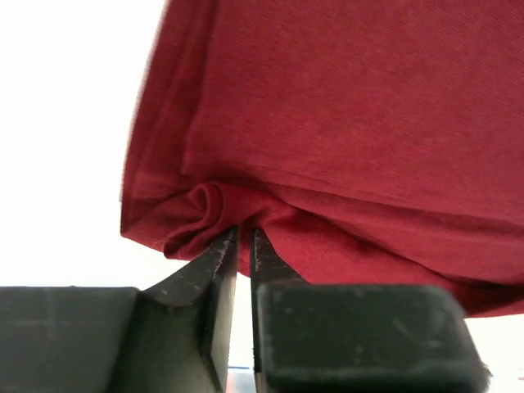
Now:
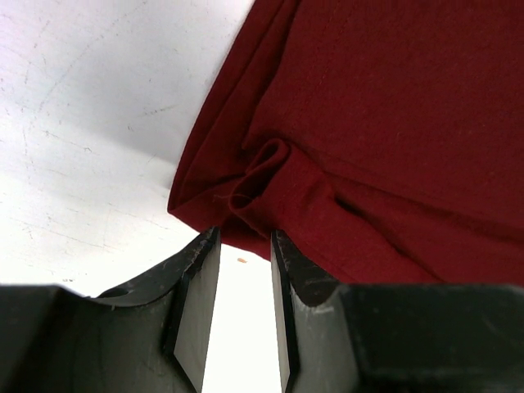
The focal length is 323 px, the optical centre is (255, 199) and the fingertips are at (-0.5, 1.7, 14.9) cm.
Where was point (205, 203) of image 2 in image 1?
[154, 223]
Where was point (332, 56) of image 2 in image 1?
[268, 77]
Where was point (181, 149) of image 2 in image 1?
[121, 172]
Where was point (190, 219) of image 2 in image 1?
[144, 237]
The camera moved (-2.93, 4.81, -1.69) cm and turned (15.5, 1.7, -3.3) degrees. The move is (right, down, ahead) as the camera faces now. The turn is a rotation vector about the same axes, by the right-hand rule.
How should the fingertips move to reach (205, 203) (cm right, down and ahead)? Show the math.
Same point in image 1: (154, 223)
Lens distortion: small
With the camera's turn undone = (154, 223) rotated by (-15.5, -1.7, 3.3) degrees = (133, 309)
Parallax in y = 309 − 203 = 106 px
Pixels from centre = 309 − 199 = 110 px
Depth = (focal length × move down − pixels from centre × move ahead) / parallax = (323 × 4.81 − 110 × (-1.69)) / 106 = (1553.63 − (-185.9)) / 106 = 1739.53 / 106 = 16.4 cm
Right of the camera = (x − centre x) × depth / focal length = (205 − 255) × 16.4 / 323 = -2.5 cm
Down from the camera = (y − centre y) × depth / focal length = (203 − 199) × 16.4 / 323 = 0.2 cm
From the fingertips = (right, down, depth) − fingertips = (-2.5, 0.2, 16.4) − (-0.5, 1.7, 14.9) = (-2.0, -1.5, 1.5) cm
If I closed now, would that point be between the fingertips? no
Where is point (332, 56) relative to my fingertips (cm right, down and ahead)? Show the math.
Same point in image 1: (268, 77)
Lens distortion: small
With the camera's turn undone = (268, 77) rotated by (-15.5, -1.7, 3.3) degrees = (262, 170)
Parallax in y = 170 − 56 = 114 px
Pixels from centre = 170 − 199 = -29 px
Depth = (focal length × move down − pixels from centre × move ahead) / parallax = (323 × 4.81 − (-29) × (-1.69)) / 114 = (1553.63 − 49.01) / 114 = 1504.62 / 114 = 13.2 cm
Right of the camera = (x − centre x) × depth / focal length = (332 − 255) × 13.2 / 323 = 3.1 cm
Down from the camera = (y − centre y) × depth / focal length = (56 − 199) × 13.2 / 323 = -5.8 cm
From the fingertips = (right, down, depth) − fingertips = (3.1, -5.8, 13.2) − (-0.5, 1.7, 14.9) = (3.6, -7.5, -1.7) cm
If I closed now, would that point be between the fingertips? no
